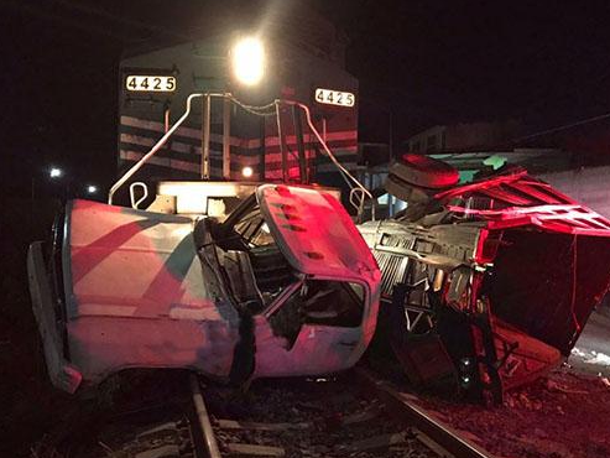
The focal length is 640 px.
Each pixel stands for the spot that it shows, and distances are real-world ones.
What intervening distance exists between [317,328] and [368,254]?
1024 millimetres

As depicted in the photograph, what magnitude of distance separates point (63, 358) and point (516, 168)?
5623 mm

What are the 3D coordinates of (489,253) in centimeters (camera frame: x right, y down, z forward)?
(192, 25, 656)

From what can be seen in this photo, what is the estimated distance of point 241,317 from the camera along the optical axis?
582cm

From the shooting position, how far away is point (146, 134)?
11180 millimetres

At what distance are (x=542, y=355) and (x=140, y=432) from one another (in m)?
4.53

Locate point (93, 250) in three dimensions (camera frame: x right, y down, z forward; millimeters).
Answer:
(-1943, 203, 6034)

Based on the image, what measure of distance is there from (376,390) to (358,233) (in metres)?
1.75

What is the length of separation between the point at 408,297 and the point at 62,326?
3.93 meters

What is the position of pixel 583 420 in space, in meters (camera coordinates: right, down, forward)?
(2.95, 2.03, 6.55)

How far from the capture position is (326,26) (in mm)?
12456

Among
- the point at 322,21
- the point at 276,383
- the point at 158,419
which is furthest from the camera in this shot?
the point at 322,21

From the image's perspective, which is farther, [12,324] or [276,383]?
[12,324]

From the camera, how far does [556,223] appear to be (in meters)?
6.77

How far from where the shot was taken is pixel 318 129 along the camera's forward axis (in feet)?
38.2

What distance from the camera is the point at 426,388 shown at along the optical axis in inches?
273

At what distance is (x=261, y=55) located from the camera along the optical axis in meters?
11.2

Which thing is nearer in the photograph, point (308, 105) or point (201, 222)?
point (201, 222)

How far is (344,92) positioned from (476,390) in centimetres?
666

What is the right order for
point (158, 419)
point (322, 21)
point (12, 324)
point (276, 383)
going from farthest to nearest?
point (322, 21), point (12, 324), point (276, 383), point (158, 419)

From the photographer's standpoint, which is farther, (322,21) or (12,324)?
(322,21)

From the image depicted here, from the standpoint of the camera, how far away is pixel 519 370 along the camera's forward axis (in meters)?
7.03

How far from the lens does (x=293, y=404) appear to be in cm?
643
